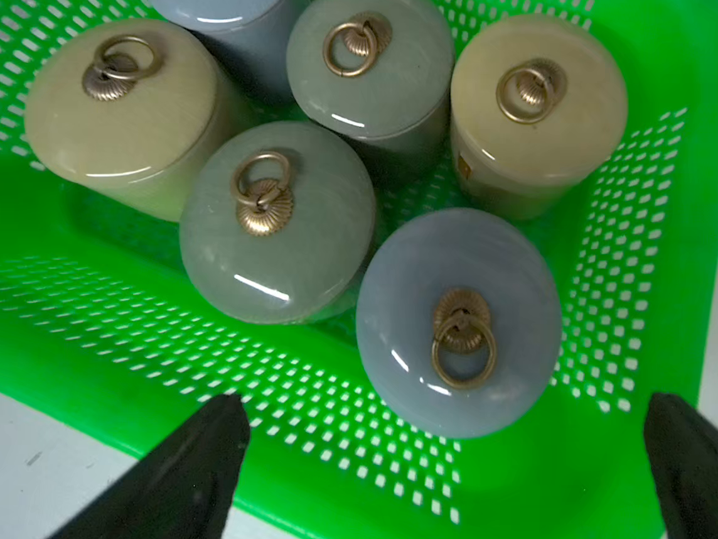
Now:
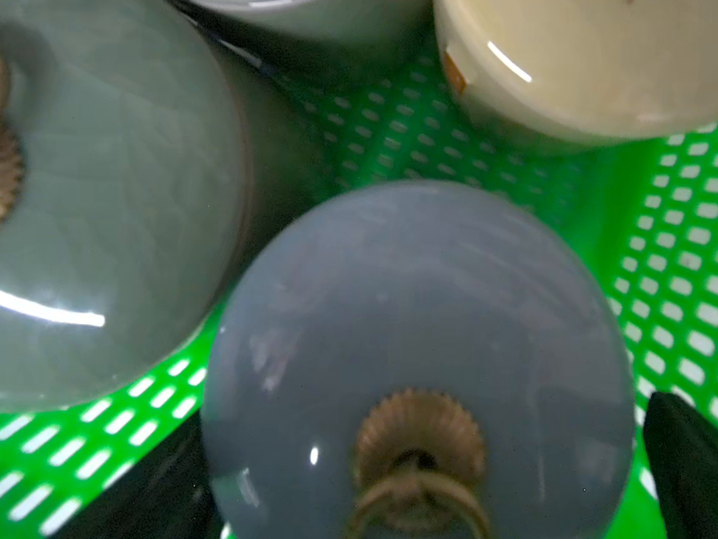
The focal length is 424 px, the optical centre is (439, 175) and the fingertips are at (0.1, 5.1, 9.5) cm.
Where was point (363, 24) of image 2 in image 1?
[416, 148]
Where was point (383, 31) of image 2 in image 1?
[423, 152]
